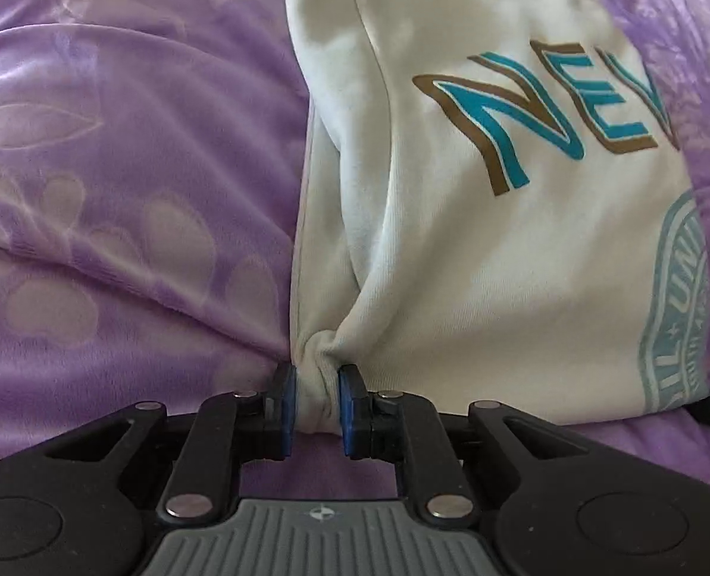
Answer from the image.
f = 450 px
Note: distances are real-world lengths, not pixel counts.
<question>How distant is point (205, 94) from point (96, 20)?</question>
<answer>8 cm</answer>
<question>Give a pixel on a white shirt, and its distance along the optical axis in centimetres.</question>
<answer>(497, 172), 17 cm</answer>
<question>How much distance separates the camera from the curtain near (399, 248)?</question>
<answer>I can't spot any curtain.</answer>
